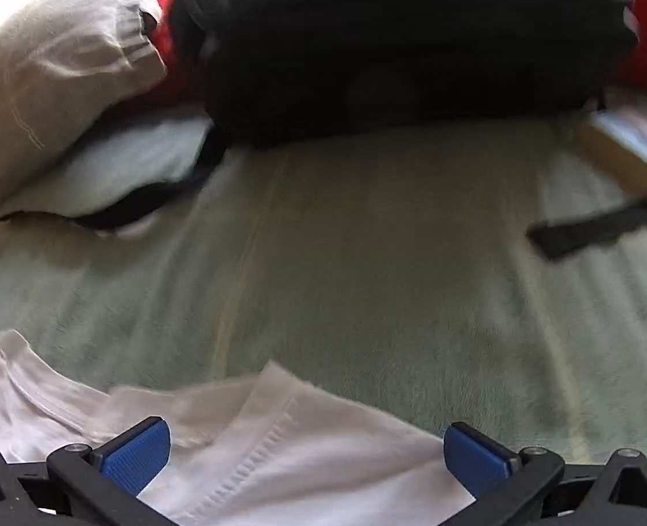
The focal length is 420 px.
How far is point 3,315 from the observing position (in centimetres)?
23.2

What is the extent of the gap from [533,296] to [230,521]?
17.5 centimetres

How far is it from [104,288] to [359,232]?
0.518ft

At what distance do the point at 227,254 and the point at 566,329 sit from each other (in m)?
0.19

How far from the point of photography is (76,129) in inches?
13.98

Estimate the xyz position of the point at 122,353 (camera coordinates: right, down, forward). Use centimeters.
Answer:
(-10.4, 4.4, 20.0)

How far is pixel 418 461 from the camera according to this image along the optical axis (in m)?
0.14

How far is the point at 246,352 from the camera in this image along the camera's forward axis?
0.627ft

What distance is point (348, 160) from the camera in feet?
0.99

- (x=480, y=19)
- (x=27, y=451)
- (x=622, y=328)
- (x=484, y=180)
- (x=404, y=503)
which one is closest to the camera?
(x=404, y=503)

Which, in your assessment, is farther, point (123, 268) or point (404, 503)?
point (123, 268)

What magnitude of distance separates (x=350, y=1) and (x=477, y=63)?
0.341 ft

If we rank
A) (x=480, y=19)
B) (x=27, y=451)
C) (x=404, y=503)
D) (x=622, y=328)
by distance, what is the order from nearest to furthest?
(x=404, y=503) → (x=27, y=451) → (x=622, y=328) → (x=480, y=19)

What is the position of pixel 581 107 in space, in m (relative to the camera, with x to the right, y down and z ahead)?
(0.240, -0.153, 0.329)

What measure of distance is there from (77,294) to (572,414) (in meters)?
0.28

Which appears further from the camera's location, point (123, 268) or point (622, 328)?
point (123, 268)

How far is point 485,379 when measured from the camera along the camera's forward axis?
168 mm

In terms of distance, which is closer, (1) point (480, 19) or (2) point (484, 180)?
(1) point (480, 19)

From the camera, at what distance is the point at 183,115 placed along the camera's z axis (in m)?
0.41

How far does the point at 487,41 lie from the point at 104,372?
11.90 inches

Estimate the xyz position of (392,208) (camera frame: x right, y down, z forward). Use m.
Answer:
(0.042, -0.033, 0.258)

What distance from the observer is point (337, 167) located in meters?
0.30

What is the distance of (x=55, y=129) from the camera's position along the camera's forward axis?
1.132 feet
